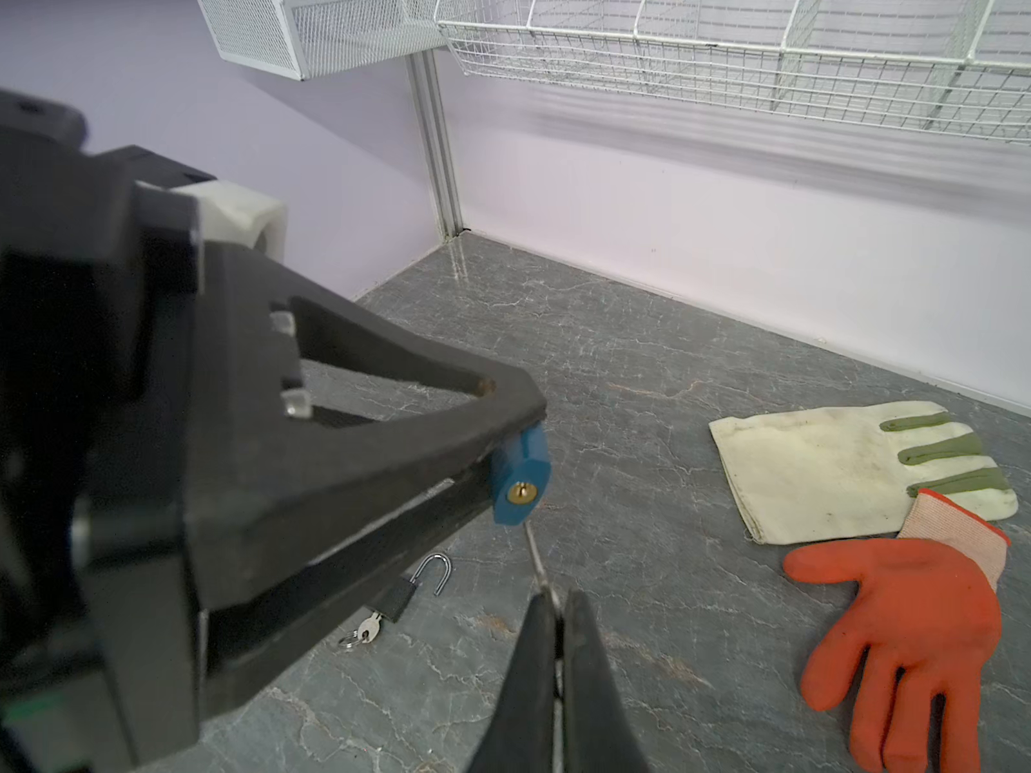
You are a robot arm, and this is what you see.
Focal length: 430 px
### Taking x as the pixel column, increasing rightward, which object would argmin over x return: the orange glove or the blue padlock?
The blue padlock

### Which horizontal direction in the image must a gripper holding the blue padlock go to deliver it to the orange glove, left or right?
Right

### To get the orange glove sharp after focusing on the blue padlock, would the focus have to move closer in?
No

